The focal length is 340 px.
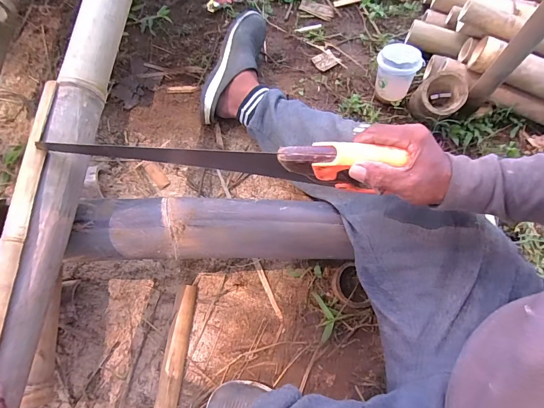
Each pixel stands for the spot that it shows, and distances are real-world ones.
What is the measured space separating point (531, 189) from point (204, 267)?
511mm

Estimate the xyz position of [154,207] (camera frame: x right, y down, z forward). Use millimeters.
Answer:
(-180, 5, 518)

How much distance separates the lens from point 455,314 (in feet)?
1.299

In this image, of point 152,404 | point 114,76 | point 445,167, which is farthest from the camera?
point 114,76

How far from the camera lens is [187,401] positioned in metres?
0.564

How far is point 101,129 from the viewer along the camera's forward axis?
0.762 metres

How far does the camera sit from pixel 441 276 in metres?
0.421

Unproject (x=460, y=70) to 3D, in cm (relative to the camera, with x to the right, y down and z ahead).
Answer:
(38.1, -27.0, 68.6)

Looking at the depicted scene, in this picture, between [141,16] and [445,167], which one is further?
[141,16]

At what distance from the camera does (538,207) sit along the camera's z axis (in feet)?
1.125

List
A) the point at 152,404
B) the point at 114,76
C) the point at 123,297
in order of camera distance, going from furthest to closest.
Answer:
the point at 114,76
the point at 123,297
the point at 152,404

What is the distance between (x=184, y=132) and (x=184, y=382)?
0.496 m

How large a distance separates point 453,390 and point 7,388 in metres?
0.470

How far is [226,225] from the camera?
1.708 feet

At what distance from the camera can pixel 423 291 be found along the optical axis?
1.402ft

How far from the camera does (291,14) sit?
875 mm

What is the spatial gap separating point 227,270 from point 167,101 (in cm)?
42.0

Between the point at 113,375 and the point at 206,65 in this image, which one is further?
the point at 206,65

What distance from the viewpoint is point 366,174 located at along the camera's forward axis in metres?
0.350

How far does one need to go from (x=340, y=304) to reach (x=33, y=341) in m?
0.460

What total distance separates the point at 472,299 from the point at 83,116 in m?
0.553

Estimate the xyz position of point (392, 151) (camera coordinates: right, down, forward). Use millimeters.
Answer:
(126, -55, 357)

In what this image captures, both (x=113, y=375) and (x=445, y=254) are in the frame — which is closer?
(x=445, y=254)
